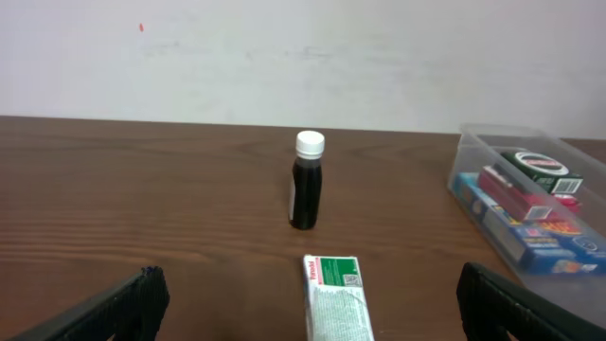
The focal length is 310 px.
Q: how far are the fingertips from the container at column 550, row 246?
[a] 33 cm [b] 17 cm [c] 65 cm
a
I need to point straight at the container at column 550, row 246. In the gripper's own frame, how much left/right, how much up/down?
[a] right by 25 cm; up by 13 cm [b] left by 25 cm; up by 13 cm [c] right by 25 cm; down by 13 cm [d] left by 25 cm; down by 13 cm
c
